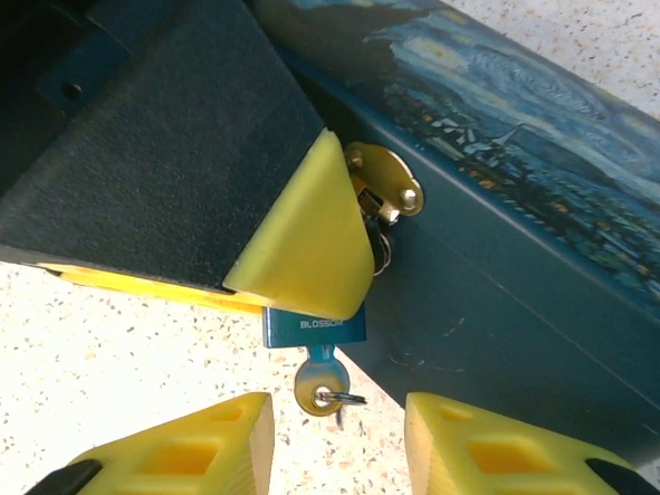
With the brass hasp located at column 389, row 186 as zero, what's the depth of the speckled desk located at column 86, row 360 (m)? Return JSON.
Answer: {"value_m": 0.125}
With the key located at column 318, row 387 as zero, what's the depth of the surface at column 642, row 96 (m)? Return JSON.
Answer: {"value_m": 0.131}
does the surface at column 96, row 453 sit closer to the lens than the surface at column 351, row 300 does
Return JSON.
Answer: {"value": true}
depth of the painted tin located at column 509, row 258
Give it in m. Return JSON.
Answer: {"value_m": 0.091}
